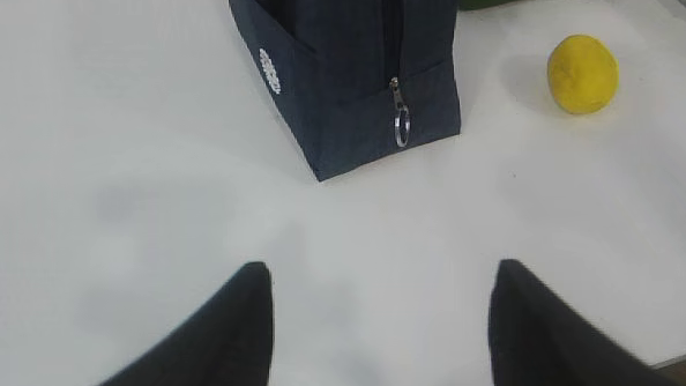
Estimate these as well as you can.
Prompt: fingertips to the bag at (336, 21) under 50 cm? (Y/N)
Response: Y

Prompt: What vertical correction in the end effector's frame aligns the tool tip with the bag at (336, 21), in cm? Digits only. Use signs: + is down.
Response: -2.8

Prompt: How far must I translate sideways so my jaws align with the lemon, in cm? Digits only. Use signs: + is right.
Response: 15.5

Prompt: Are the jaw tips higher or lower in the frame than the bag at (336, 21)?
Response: lower

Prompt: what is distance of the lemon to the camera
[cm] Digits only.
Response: 42.6

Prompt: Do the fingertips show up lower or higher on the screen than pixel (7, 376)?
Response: higher

